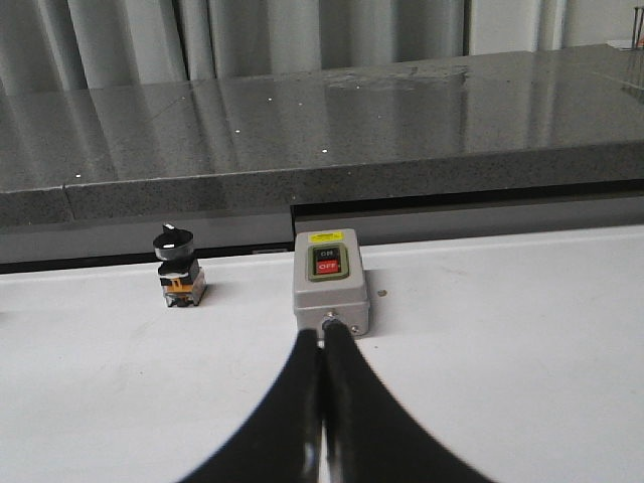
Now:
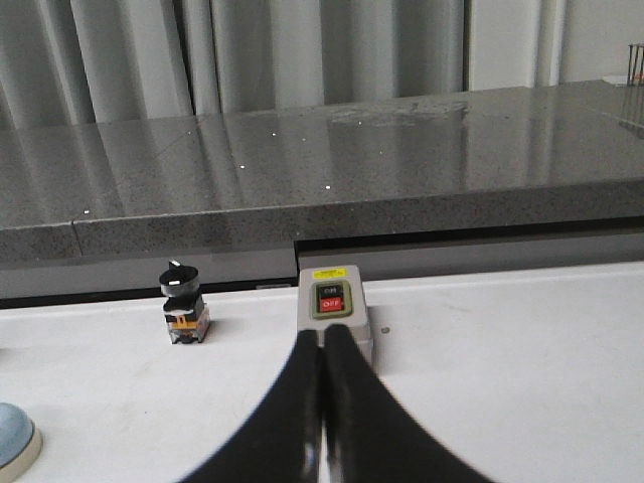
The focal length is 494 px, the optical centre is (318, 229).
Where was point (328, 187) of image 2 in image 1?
[325, 151]
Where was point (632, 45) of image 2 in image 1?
[637, 8]
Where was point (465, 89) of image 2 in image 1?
[466, 53]
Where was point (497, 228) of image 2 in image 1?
[496, 192]
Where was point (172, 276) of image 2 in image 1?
[166, 239]
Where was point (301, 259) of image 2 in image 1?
[297, 223]
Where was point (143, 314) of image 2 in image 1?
[138, 278]
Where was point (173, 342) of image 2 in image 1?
[169, 305]
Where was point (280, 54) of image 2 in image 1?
[276, 18]
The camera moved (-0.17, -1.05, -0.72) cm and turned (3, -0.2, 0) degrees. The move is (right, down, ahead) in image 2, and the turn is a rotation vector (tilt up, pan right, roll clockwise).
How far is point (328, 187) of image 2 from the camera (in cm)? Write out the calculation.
Same point in image 1: (325, 151)
Lens distortion: small
Without the rotation = (325, 151) rotated by (-3, 0.2, 0) degrees = (327, 177)
Parallax in y = 177 − 187 = -10 px
Pixels from centre = 177 − 229 = -52 px
Depth = (focal length × move down − pixels from centre × move ahead) ÷ parallax = (494 × (-1.05) − (-52) × (-0.72)) ÷ (-10) = (-518.7 − 37.44) ÷ (-10) = -556.14 ÷ (-10) = 55.6 cm
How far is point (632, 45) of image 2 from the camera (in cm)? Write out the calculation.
Same point in image 1: (637, 8)
Lens distortion: small
Without the rotation = (637, 8) rotated by (-3, 0.2, 0) degrees = (633, 38)
Parallax in y = 38 − 45 = -7 px, too small to triangulate
Depth by eye ≈ 96.8 cm
